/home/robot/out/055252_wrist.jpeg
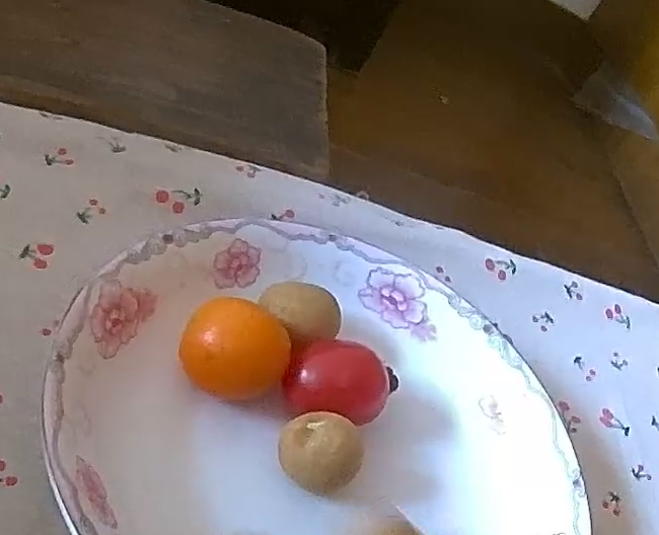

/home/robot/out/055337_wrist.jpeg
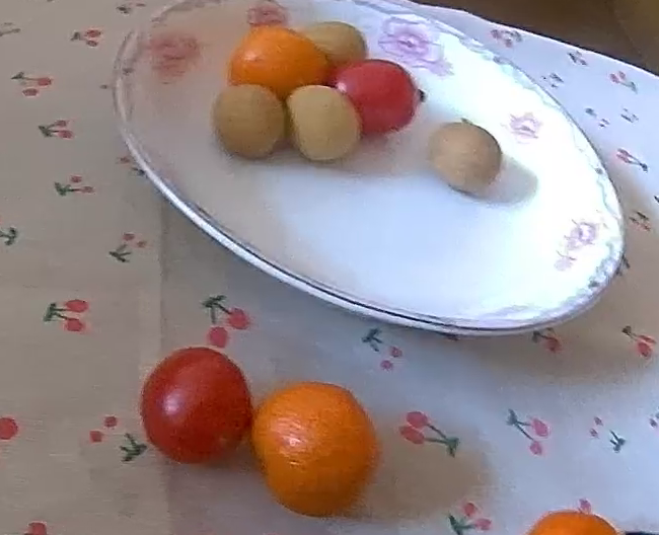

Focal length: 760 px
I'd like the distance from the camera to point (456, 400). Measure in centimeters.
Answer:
22.9 cm
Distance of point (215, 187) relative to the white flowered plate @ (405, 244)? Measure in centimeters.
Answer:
6.7 cm
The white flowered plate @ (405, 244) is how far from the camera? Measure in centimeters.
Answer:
26.1 cm
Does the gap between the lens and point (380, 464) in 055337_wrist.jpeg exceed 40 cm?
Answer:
no
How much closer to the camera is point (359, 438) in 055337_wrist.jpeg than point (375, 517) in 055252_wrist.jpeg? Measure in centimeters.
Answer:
6.1 cm
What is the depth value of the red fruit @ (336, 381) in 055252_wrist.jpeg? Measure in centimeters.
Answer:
24.5 cm
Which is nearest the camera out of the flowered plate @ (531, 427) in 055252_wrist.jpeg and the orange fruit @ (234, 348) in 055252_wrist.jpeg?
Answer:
the orange fruit
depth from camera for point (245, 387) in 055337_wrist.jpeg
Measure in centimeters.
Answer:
18.5 cm
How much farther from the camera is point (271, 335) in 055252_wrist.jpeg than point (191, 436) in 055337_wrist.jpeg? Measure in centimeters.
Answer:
6.6 cm
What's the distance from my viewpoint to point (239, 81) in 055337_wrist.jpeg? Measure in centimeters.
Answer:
27.0 cm
